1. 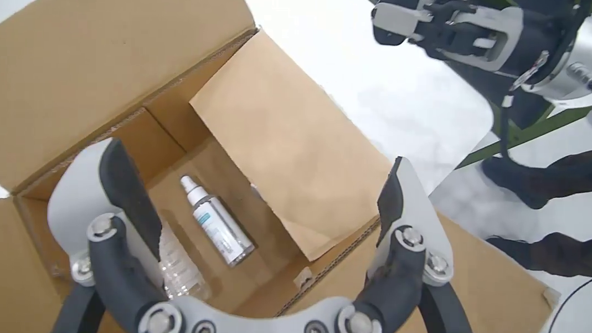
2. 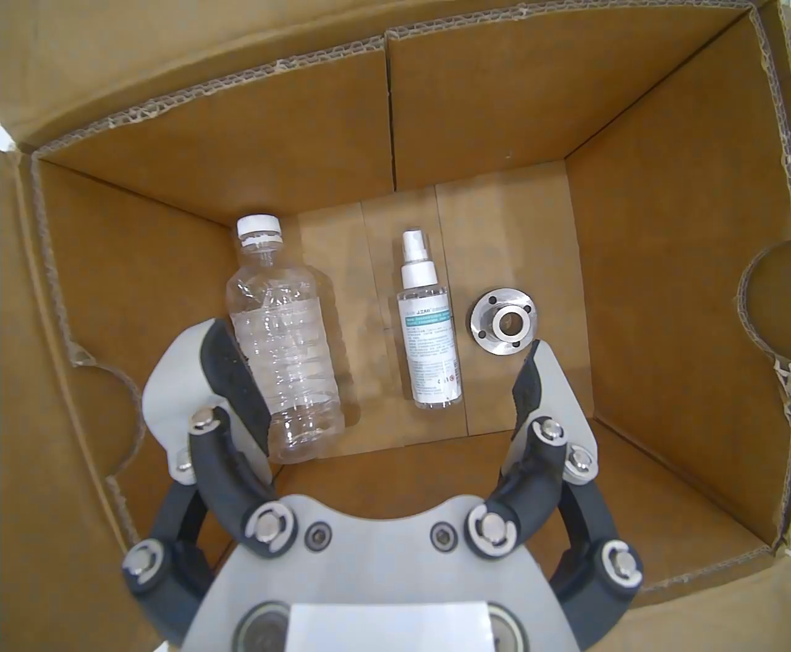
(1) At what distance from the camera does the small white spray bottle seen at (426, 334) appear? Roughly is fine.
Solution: 22 cm
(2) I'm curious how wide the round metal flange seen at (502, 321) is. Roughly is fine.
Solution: 6 cm
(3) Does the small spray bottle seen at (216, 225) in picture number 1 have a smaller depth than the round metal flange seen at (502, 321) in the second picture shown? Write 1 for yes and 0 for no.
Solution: 0
